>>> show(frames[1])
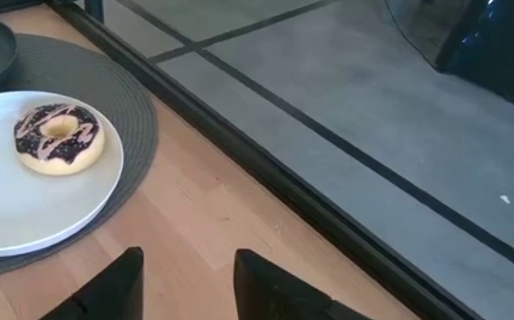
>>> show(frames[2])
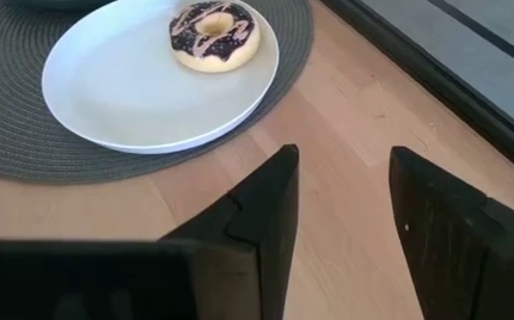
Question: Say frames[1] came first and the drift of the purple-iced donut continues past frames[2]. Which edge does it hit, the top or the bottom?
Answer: the top

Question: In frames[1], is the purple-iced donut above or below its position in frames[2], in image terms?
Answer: below

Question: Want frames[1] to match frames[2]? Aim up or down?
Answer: down

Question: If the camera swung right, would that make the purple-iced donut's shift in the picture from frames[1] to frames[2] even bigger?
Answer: no

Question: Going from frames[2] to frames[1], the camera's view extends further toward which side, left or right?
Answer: right

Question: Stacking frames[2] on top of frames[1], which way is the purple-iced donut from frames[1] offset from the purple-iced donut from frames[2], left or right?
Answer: left

